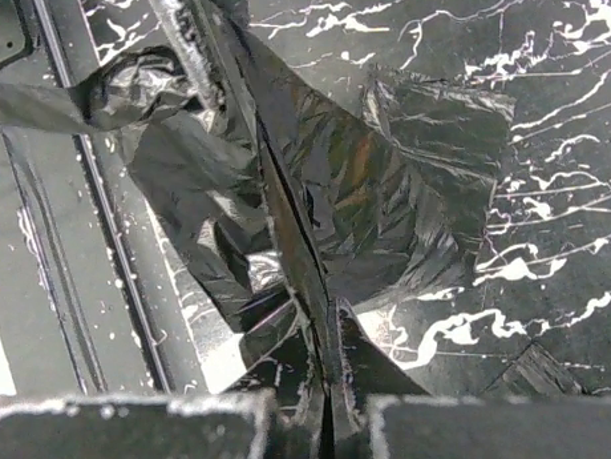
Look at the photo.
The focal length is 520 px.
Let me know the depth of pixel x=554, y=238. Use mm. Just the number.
370
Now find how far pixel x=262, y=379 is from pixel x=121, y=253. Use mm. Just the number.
387
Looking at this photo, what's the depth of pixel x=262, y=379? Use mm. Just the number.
89
